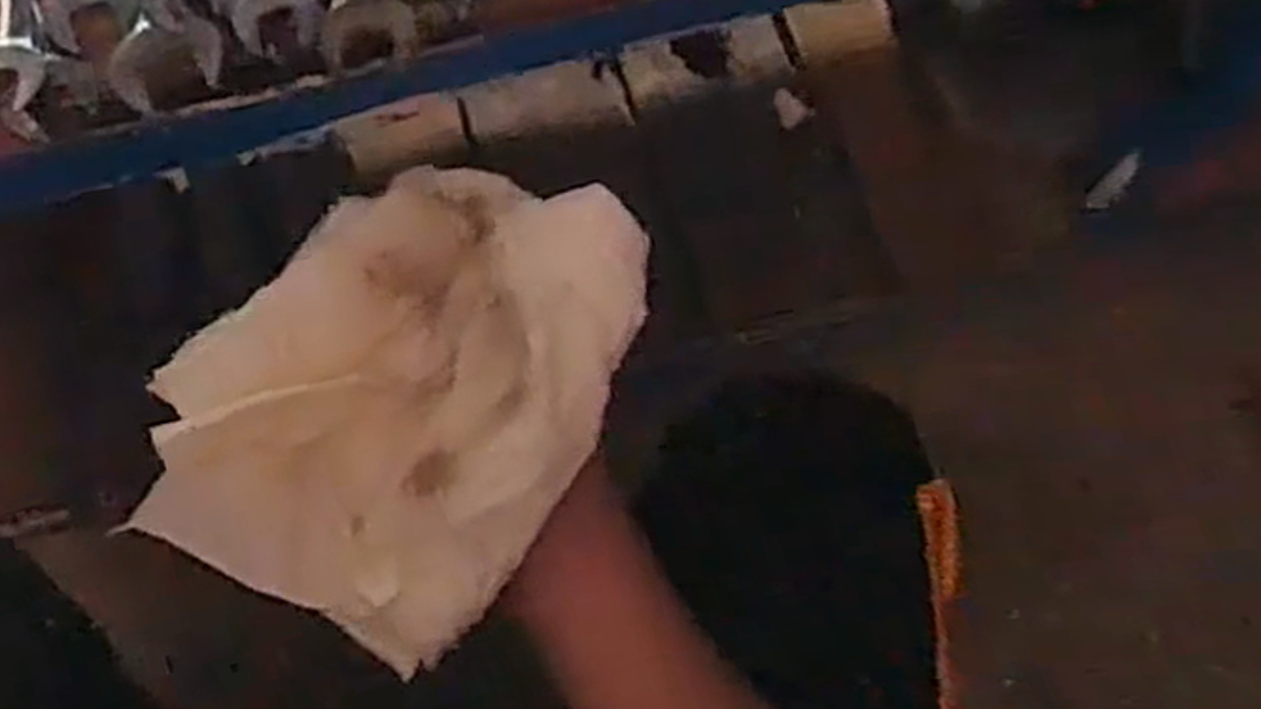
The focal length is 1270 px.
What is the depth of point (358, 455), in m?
0.522
